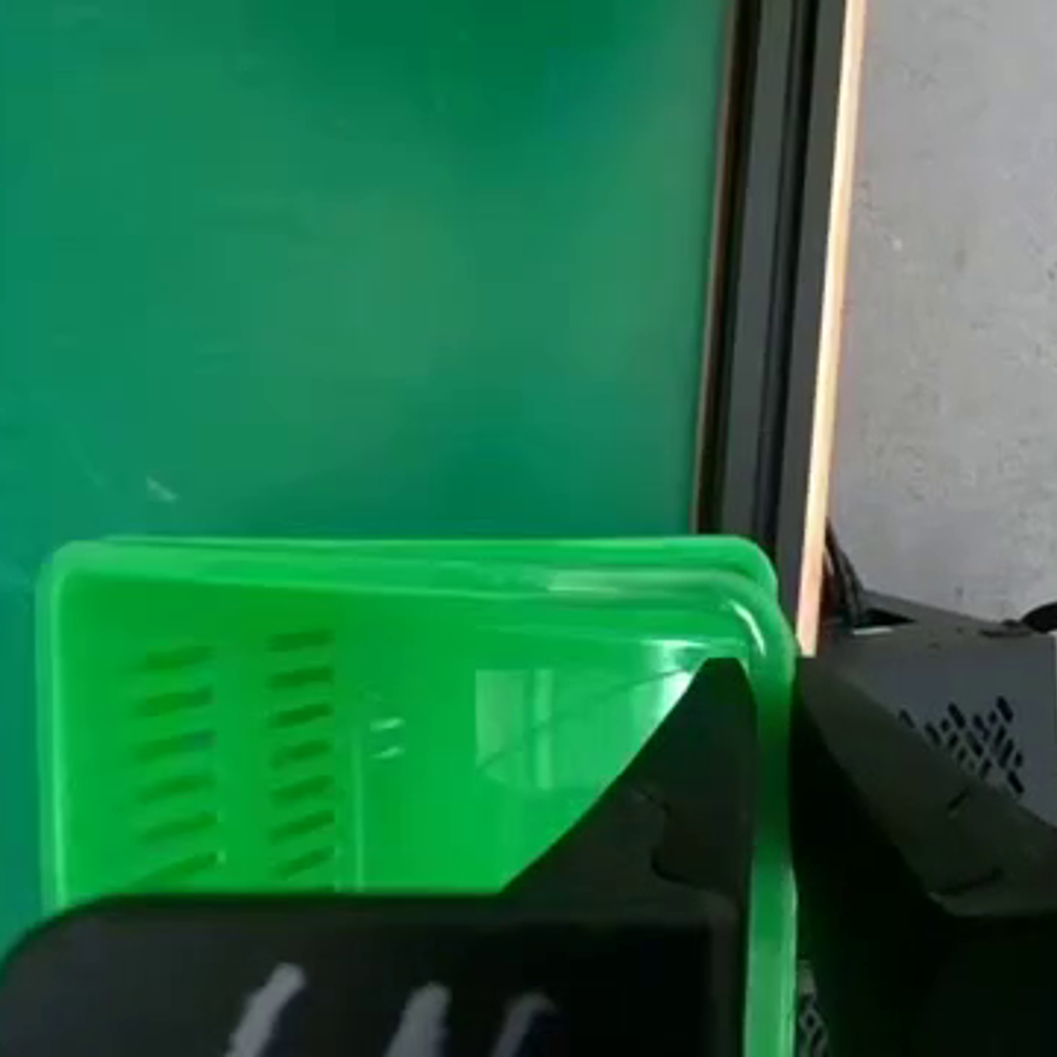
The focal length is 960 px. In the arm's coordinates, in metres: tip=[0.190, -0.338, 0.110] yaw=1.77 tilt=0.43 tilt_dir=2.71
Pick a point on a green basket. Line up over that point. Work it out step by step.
Green basket: at (347, 714)
Where the gripper would land: (585, 608)
Offset right in the picture ~ -0.050 m
Offset up in the picture ~ -0.017 m
Picture right, in the arm's axes = (cos(yaw), sin(yaw)) = (cos(1.77), sin(1.77)) = (-0.198, 0.980)
Picture up, in the arm's axes = (-sin(yaw), cos(yaw)) = (-0.980, -0.198)
Move = offset right * picture right + offset up * picture up = -0.050 * (-0.198, 0.980) + (-0.017) * (-0.980, -0.198) = (0.027, -0.046) m
Target = tip + move = (0.190, -0.338) + (0.027, -0.046) = (0.217, -0.384) m
Length of the move = sqrt(0.027**2 + (-0.046)**2) = 0.053 m
Lined up to begin with (within 0.02 m)? 0.053 >= 0.02, so no
